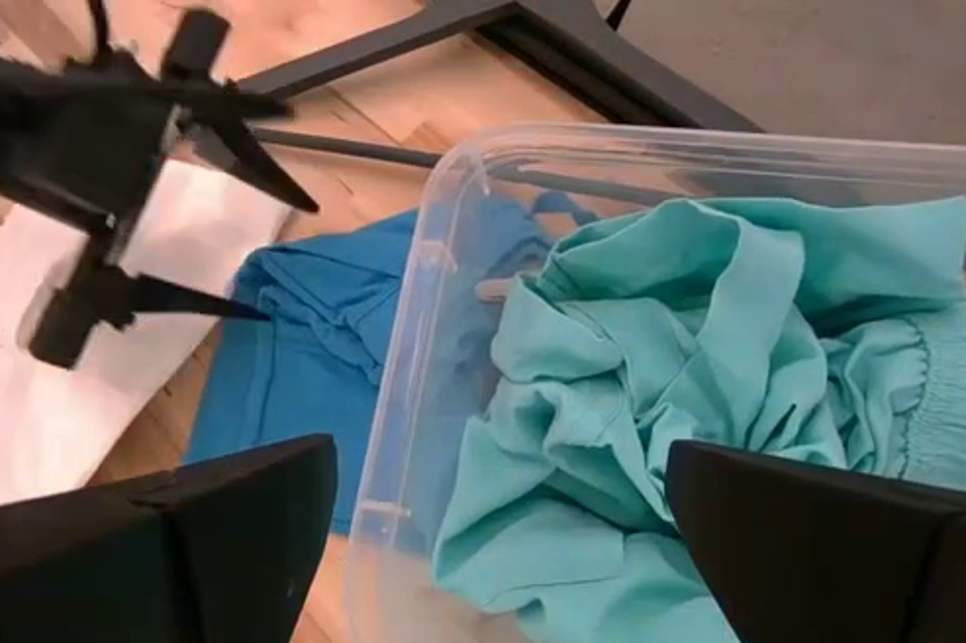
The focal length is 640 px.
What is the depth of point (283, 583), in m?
0.087
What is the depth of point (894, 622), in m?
0.062
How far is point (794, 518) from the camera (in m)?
0.077
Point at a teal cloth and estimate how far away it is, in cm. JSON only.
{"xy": [759, 324], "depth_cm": 21.0}
